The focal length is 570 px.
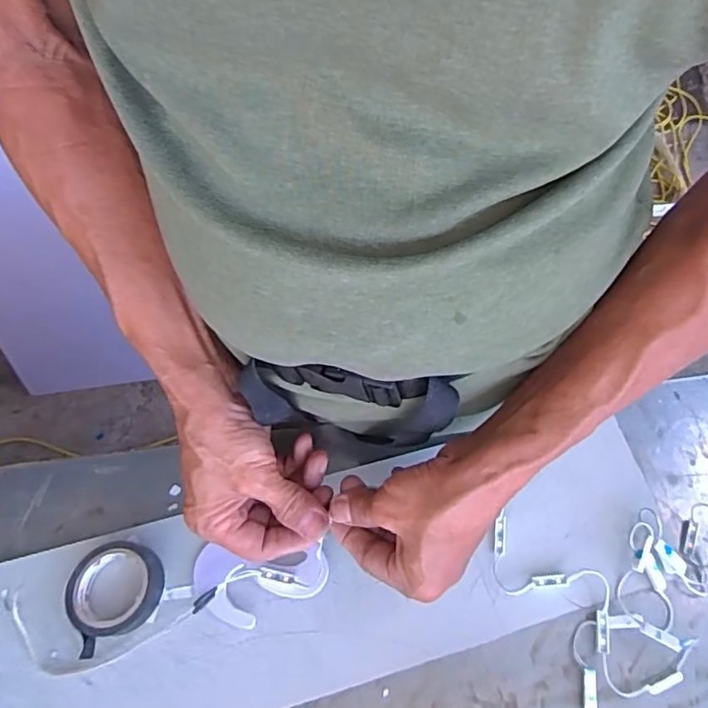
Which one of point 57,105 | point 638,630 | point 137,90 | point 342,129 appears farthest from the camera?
point 638,630

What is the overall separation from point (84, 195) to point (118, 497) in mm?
234

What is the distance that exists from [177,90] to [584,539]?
398 mm

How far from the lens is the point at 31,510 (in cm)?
46.6

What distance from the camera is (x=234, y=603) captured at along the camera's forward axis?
0.420 m

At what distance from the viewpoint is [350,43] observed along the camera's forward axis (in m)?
0.193

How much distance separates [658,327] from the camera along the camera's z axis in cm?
30.1

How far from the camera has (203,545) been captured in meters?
0.439

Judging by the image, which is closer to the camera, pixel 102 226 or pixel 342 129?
pixel 342 129

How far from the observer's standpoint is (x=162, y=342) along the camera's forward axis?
0.370 metres

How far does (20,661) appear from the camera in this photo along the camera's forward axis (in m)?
0.416

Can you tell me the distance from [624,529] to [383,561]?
19.2 centimetres

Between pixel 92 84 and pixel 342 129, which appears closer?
pixel 342 129

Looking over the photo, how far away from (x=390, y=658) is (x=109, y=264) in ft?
1.041

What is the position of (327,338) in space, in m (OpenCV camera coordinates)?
(-0.012, -0.009, 0.288)

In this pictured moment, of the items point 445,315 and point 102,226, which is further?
point 102,226

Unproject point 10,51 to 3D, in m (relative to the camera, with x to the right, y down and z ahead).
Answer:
(-0.190, -0.171, 0.325)

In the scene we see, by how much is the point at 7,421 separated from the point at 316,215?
4.181ft

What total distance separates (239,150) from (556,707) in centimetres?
39.9

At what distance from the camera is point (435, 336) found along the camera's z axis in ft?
0.910

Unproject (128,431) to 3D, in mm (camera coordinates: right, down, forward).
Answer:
(-465, 154, 1276)

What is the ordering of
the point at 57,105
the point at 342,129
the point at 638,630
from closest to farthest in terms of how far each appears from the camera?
the point at 342,129, the point at 57,105, the point at 638,630

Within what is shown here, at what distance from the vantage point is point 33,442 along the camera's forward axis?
4.181 feet
